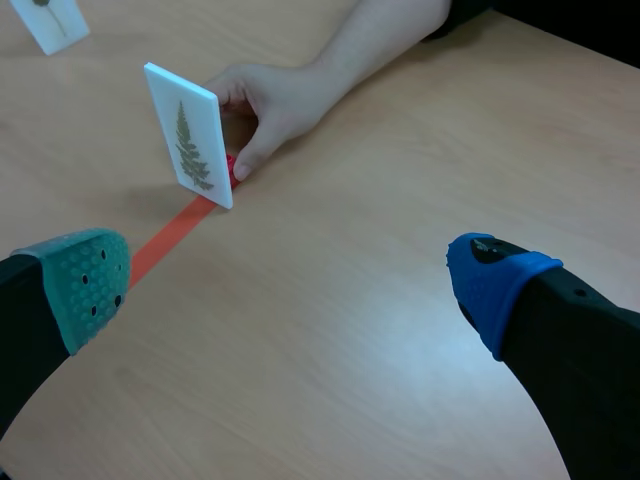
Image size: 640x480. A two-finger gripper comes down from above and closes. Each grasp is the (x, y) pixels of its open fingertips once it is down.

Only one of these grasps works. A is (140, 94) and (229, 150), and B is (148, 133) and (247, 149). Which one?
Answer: A

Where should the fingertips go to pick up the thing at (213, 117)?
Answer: [[144, 93], [231, 146]]

